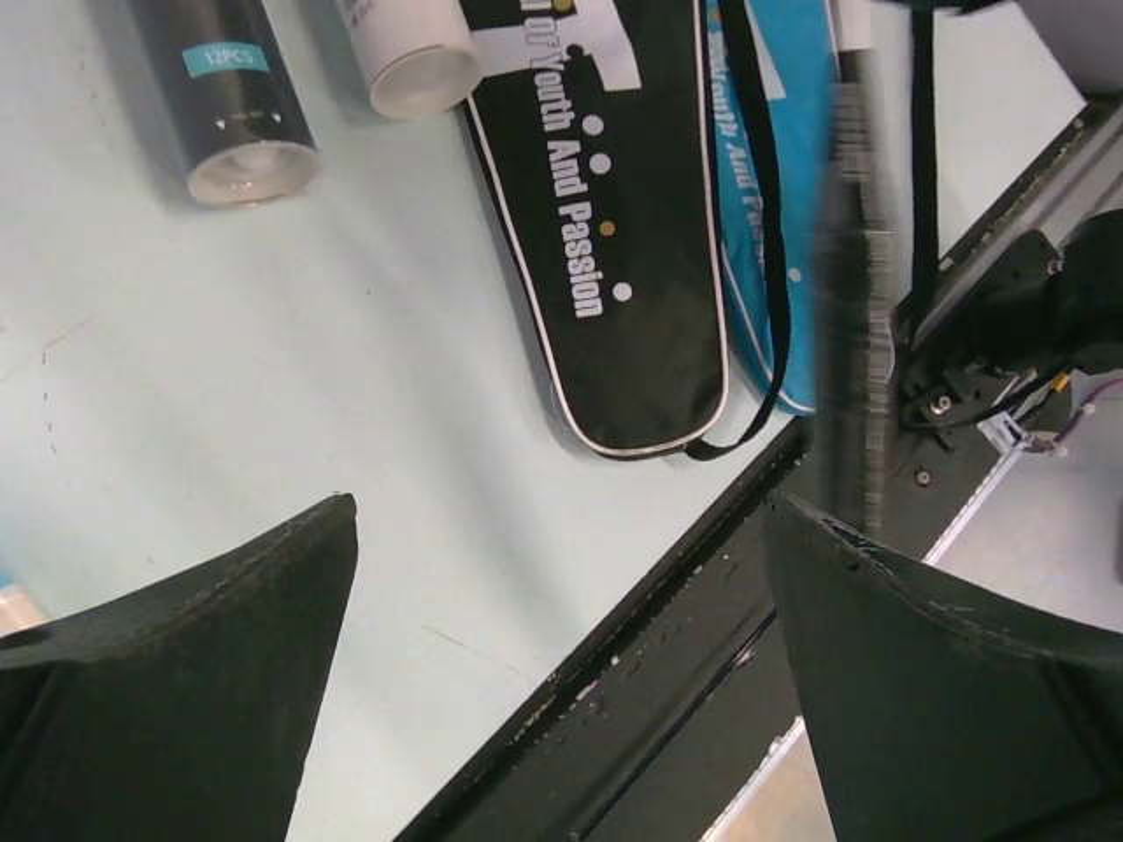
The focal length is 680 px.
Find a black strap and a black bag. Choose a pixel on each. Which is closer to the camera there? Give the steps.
Black strap: pixel (743, 69), depth ≈ 46.1 cm
Black bag: pixel (590, 104), depth ≈ 40.6 cm
Depths: 40.6 < 46.1
Answer: black bag
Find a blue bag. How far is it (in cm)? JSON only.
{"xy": [790, 27], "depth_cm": 48.3}
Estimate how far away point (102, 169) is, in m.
0.357
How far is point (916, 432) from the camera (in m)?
0.487
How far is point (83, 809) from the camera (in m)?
0.067
